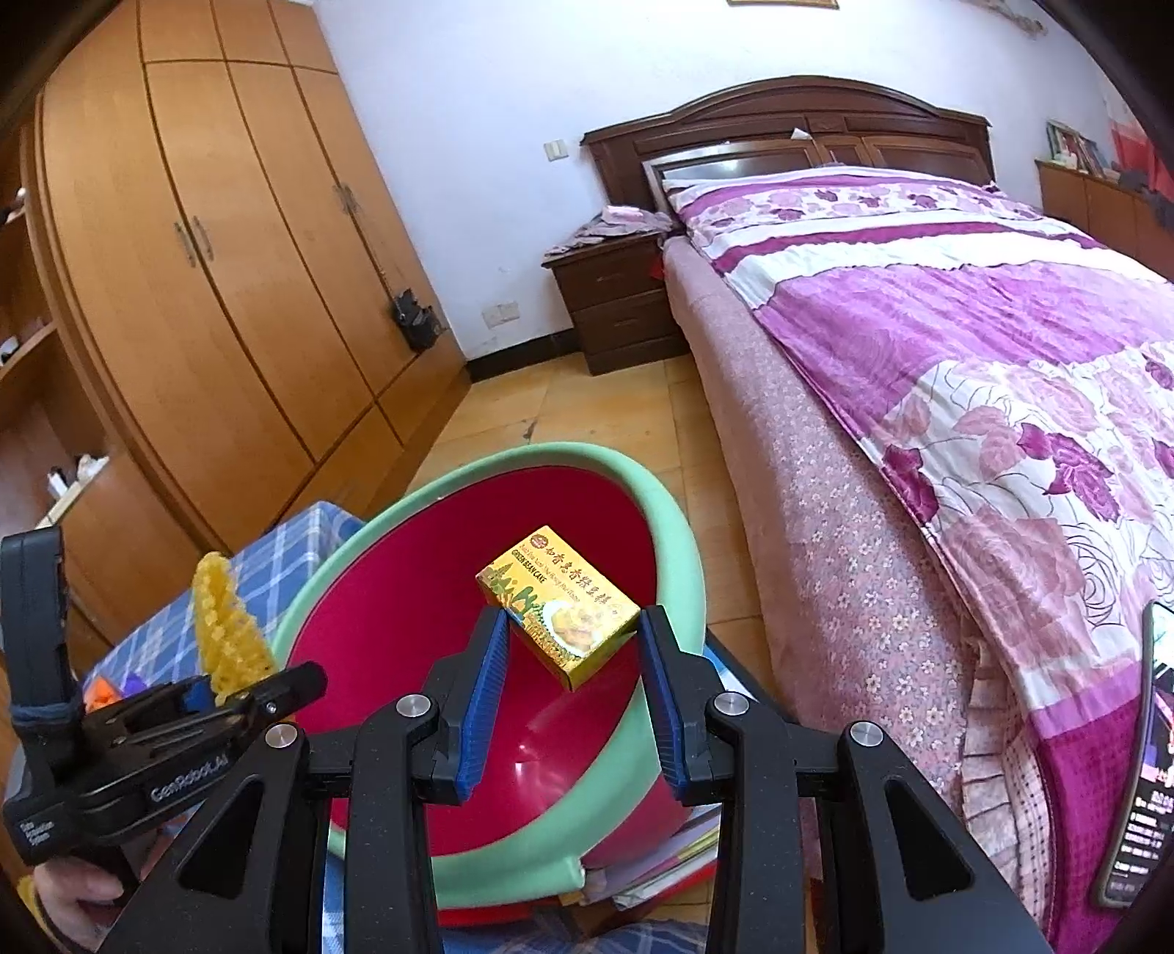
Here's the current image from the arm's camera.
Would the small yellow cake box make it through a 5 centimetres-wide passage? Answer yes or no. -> yes
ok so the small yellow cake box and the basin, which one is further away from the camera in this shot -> basin
